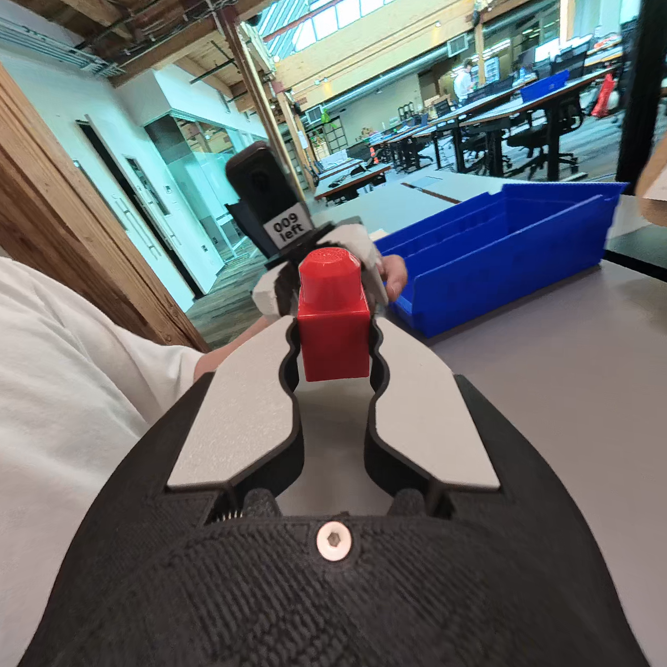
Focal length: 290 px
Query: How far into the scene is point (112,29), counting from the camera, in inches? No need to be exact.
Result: Close to 137 inches.
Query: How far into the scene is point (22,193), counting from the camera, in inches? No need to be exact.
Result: Close to 24 inches.
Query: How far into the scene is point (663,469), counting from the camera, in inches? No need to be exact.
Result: Close to 8 inches.
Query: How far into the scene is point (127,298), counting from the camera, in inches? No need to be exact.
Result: Close to 29 inches.
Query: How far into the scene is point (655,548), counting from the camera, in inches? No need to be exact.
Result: Close to 7 inches.
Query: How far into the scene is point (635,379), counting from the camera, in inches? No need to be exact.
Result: Close to 10 inches.
